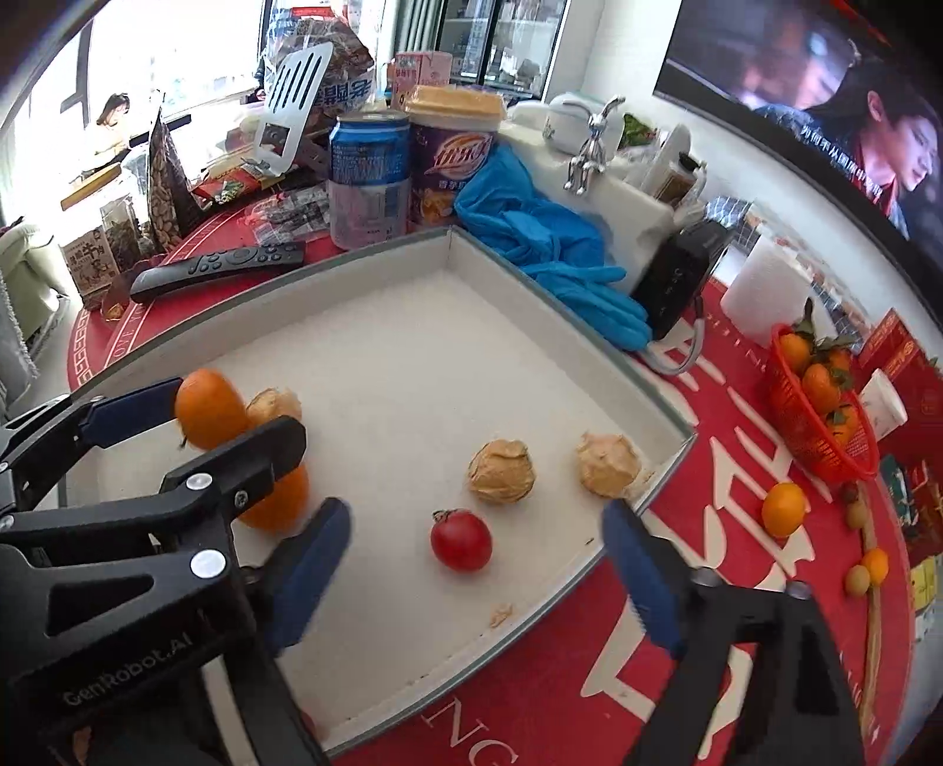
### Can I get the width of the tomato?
My estimate is 2.4 cm.

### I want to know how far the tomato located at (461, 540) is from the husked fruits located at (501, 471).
It's about 3.3 cm.

